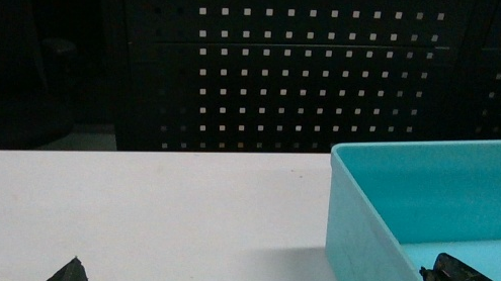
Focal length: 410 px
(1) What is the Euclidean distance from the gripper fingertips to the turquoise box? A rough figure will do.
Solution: About 7 inches.
